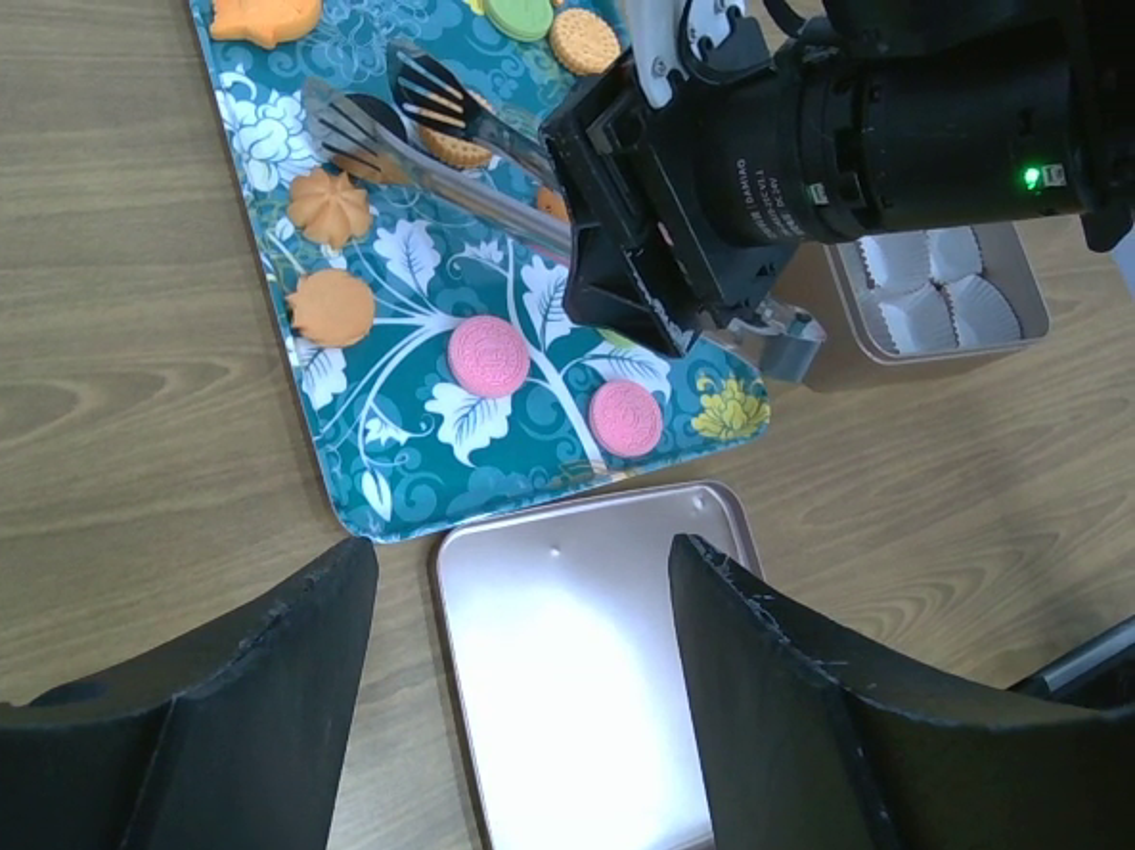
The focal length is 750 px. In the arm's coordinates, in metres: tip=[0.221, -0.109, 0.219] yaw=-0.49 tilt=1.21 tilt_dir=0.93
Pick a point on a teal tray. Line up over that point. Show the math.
Teal tray: pixel (418, 454)
Where the gripper would land: (355, 633)
Error right in the picture ~ 0.025 m
Error up in the picture ~ 0.086 m
Picture right, in the arm's axes = (cos(yaw), sin(yaw)) = (cos(-0.49), sin(-0.49)) = (0.882, -0.471)
Picture up, in the arm's axes = (-sin(yaw), cos(yaw)) = (0.471, 0.882)
Move = error right * picture right + error up * picture up = 0.025 * (0.882, -0.471) + 0.086 * (0.471, 0.882) = (0.063, 0.064) m
New position = tip + move = (0.221, -0.109) + (0.063, 0.064) = (0.284, -0.045) m
Length of the move = sqrt(0.063**2 + 0.064**2) = 0.090 m
Lined up before moving (within 0.02 m)? 0.090 >= 0.02, so no
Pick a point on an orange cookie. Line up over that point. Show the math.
Orange cookie: pixel (333, 301)
Where the gripper would land: (355, 633)
Error right in the picture ~ -0.022 m
Error up in the picture ~ 0.152 m
Picture right, in the arm's axes = (cos(yaw), sin(yaw)) = (cos(-0.49), sin(-0.49)) = (0.882, -0.471)
Picture up, in the arm's axes = (-sin(yaw), cos(yaw)) = (0.471, 0.882)
Move = error right * picture right + error up * picture up = -0.022 * (0.882, -0.471) + 0.152 * (0.471, 0.882) = (0.052, 0.144) m
New position = tip + move = (0.221, -0.109) + (0.052, 0.144) = (0.273, 0.035) m
Length of the move = sqrt(0.052**2 + 0.144**2) = 0.153 m
Lined up before moving (within 0.02 m)? 0.153 >= 0.02, so no
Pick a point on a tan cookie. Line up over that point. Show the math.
Tan cookie: pixel (328, 209)
Where the gripper would land: (355, 633)
Error right in the picture ~ -0.029 m
Error up in the picture ~ 0.205 m
Picture right, in the arm's axes = (cos(yaw), sin(yaw)) = (cos(-0.49), sin(-0.49)) = (0.882, -0.471)
Picture up, in the arm's axes = (-sin(yaw), cos(yaw)) = (0.471, 0.882)
Move = error right * picture right + error up * picture up = -0.029 * (0.882, -0.471) + 0.205 * (0.471, 0.882) = (0.071, 0.194) m
New position = tip + move = (0.221, -0.109) + (0.071, 0.194) = (0.292, 0.085) m
Length of the move = sqrt(0.071**2 + 0.194**2) = 0.207 m
Lined up before moving (within 0.02 m)? 0.207 >= 0.02, so no
